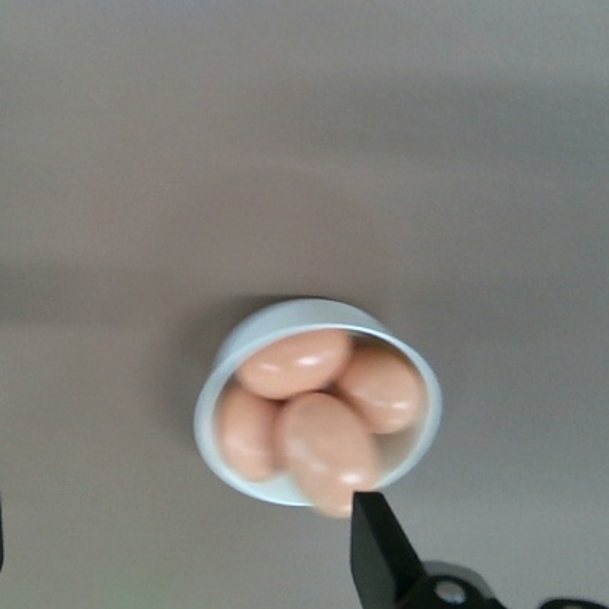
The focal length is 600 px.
Prompt: hand lined up w/ the top egg at 327,450 to within 41 millimeters? (Y/N)
Response: N

Prompt: How far is the top egg at 327,450 in front of your fingers, counting only the gripper's forward direction? Measure in mm. Use a full sentence.
Response: Looking down the gripper's axis, the fingertips are behind the top egg at 327,450 by 108 millimeters.

